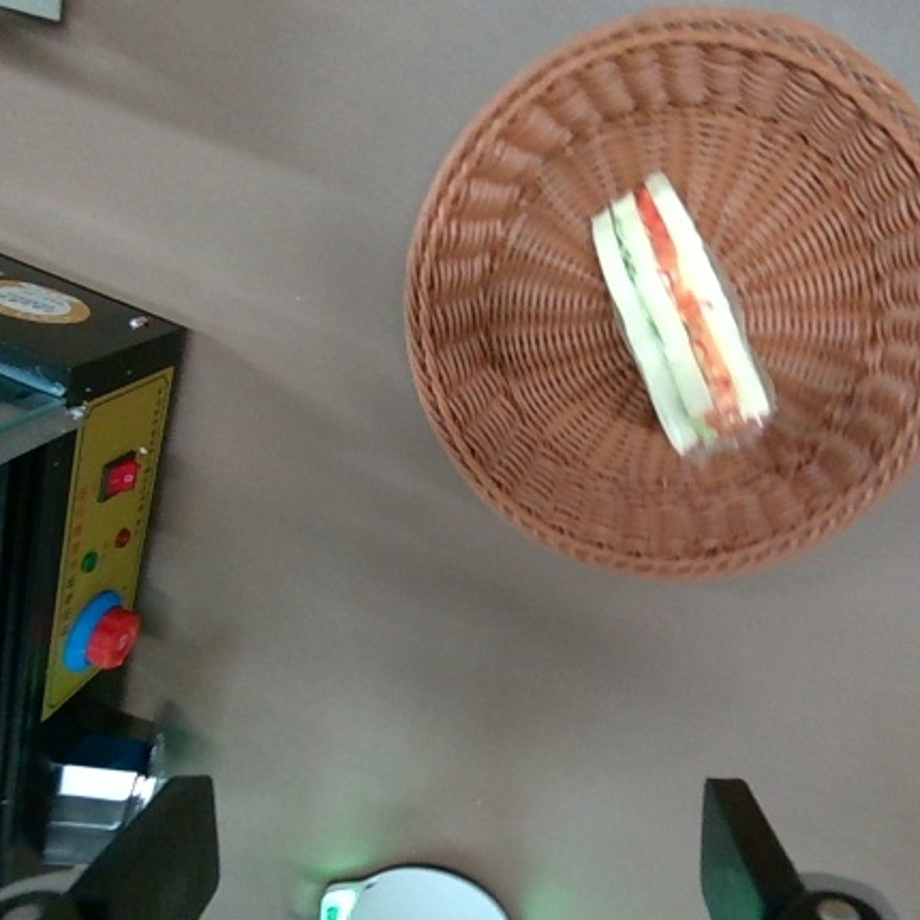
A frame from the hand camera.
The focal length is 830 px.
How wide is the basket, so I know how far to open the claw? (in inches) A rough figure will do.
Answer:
approximately 11 inches
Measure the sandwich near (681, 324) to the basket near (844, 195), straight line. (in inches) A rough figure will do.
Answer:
approximately 5 inches
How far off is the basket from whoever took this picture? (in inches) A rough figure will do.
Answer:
approximately 17 inches
